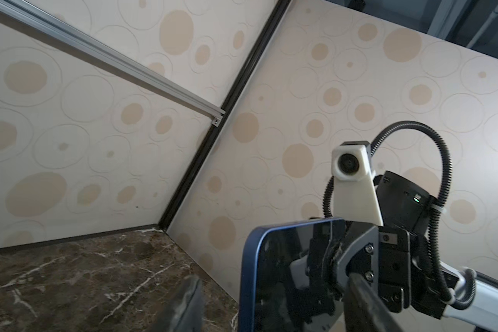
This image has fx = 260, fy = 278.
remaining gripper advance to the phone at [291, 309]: 22 mm.
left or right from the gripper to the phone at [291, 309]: Right.
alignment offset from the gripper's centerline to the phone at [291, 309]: Right 11 mm / down 46 mm.
